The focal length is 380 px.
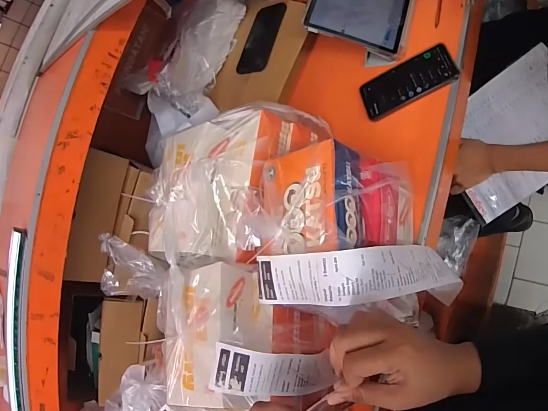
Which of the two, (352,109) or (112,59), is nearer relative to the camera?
(112,59)

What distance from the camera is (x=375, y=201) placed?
0.426 m

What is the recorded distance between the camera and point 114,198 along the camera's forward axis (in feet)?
2.285

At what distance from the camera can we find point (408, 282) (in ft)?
1.251

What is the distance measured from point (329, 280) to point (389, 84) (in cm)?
36.1

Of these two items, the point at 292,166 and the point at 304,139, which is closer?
the point at 292,166

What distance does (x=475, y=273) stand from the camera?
978 millimetres

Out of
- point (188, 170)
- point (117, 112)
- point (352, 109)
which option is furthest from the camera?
point (117, 112)

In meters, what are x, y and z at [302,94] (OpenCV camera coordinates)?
(0.051, -0.218, 0.728)

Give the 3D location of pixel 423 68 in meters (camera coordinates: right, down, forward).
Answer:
(0.226, -0.218, 0.536)

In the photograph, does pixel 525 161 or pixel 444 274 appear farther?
pixel 525 161

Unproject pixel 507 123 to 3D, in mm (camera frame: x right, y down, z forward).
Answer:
(392, -145, 551)

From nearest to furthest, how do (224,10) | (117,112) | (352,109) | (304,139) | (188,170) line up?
(188,170)
(304,139)
(352,109)
(224,10)
(117,112)

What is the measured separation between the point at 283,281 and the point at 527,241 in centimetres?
99.8

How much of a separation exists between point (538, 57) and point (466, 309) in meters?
0.768

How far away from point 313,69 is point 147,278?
50.5cm

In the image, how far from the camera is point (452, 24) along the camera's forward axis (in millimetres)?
521

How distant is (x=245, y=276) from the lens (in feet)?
1.553

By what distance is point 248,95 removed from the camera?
2.224 feet

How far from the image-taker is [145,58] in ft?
3.115

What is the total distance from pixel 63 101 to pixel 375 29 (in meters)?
0.498

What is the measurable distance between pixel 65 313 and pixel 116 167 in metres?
0.294

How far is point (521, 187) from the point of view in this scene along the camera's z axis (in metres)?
0.548
